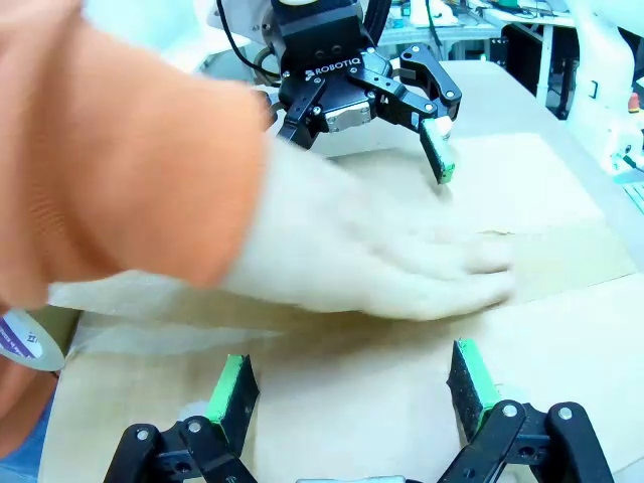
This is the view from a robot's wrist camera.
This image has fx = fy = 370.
The camera is separated from the cardboard located at x=543, y=201 by 0.206 metres.
Looking through the camera, pixel x=74, y=328 is about 0.200 metres away.
Looking through the camera, pixel x=436, y=453 is about 0.114 metres away.
The distance between the lens and pixel x=441, y=16 is 1.287 metres.
Between pixel x=439, y=45 and pixel x=146, y=14, the one that lies farther from the camera is pixel x=146, y=14.
The distance of the cardboard located at x=543, y=201 from pixel x=295, y=40 is about 0.188 metres.
The depth of pixel x=295, y=40 is 0.203 metres.
As the crow flies, pixel x=436, y=453 to pixel x=158, y=398 is 0.121 metres.
